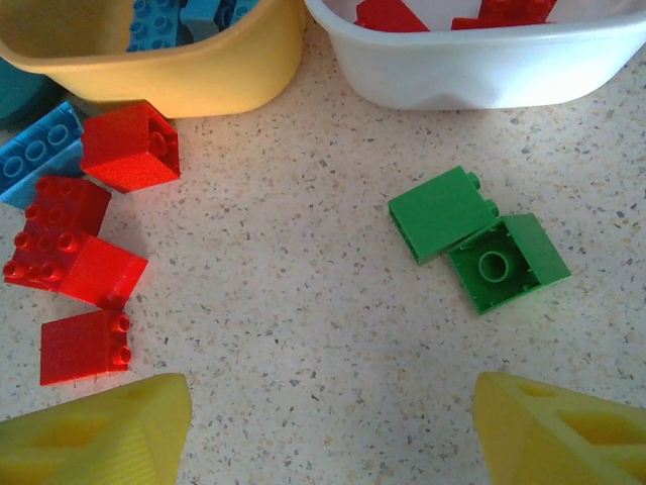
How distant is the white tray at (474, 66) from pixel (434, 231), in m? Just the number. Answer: 0.070
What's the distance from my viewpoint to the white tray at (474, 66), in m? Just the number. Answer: 0.160
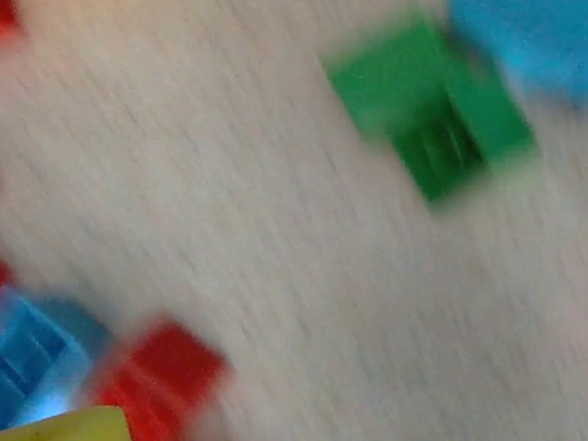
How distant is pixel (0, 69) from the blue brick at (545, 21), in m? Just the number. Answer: 0.204
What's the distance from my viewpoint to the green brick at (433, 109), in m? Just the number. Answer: 0.185
